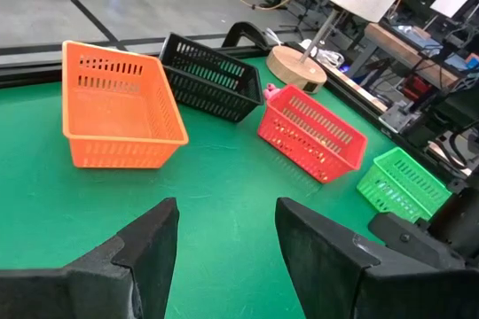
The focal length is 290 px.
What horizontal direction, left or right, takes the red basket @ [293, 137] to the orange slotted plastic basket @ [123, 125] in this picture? Left.
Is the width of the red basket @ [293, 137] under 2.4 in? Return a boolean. False
